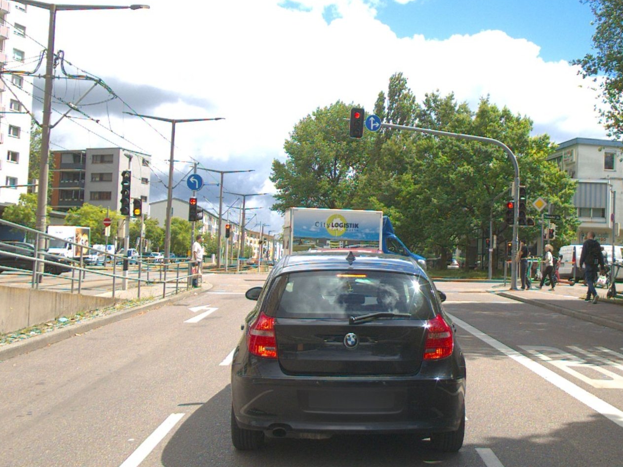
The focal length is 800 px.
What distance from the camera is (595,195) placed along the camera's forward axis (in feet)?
200

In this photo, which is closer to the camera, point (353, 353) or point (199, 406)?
point (353, 353)

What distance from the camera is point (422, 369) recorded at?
527 centimetres

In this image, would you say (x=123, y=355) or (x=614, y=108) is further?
(x=614, y=108)

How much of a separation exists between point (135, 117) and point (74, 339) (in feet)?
139

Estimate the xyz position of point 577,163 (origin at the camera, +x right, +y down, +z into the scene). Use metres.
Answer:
(20.98, -5.27, 61.88)

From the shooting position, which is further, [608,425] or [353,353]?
[608,425]

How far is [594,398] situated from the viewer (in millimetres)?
7988

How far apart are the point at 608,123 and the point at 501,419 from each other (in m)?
18.1

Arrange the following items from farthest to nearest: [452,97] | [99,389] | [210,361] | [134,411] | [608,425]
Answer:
[452,97] → [210,361] → [99,389] → [134,411] → [608,425]

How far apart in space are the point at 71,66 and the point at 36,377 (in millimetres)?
18822

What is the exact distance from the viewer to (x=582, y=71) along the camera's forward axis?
647 inches

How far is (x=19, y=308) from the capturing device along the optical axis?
12203 mm

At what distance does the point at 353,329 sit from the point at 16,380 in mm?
5175

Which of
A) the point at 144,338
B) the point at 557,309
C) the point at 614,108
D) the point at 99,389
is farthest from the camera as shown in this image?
the point at 614,108

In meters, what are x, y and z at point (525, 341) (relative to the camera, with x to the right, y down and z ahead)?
(3.57, 1.71, 13.09)

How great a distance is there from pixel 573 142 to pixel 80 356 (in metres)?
57.1

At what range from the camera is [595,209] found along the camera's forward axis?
6135cm

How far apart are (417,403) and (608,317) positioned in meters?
12.6

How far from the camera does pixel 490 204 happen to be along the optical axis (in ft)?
179

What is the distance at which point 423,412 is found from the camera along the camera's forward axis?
17.2ft

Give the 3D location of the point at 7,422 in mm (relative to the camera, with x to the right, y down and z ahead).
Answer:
(-2545, 1519, 6877)

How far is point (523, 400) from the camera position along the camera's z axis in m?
7.85
